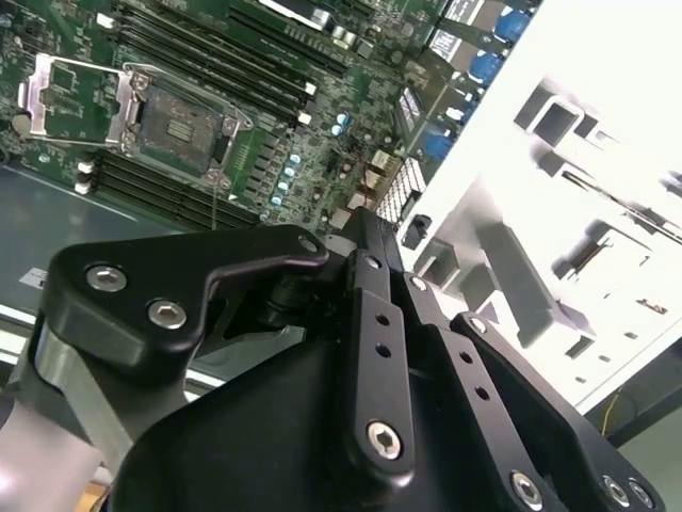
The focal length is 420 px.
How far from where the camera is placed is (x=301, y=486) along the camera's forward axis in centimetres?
6.0

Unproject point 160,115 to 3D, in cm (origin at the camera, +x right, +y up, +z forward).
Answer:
(-14.0, 10.7, 32.7)

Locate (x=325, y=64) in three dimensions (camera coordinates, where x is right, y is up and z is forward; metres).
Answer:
(-0.010, 0.137, 0.306)

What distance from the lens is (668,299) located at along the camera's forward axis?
1.410 ft

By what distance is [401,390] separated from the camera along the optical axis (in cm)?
7.6

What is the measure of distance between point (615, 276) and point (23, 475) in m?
0.570

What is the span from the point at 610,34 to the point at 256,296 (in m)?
0.339

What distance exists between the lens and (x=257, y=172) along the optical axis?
13.64 inches

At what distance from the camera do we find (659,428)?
170.0 centimetres

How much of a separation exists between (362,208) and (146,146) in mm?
249

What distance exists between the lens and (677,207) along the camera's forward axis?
369mm

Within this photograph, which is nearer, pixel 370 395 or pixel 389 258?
pixel 370 395

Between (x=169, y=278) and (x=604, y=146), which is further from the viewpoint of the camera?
(x=604, y=146)

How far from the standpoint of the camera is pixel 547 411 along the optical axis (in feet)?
0.311

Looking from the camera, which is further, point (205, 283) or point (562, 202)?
point (562, 202)

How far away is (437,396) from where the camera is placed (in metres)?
0.089

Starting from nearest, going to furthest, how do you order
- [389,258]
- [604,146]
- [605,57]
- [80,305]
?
[80,305]
[389,258]
[605,57]
[604,146]

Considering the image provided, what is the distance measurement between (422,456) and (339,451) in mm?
19

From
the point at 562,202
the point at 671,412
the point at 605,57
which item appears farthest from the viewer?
the point at 671,412

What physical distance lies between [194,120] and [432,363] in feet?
0.977

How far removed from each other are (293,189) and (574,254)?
27.2cm

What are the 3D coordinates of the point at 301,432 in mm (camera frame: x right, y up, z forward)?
(-6, -29, 68)

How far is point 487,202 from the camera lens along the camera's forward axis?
1.229 feet
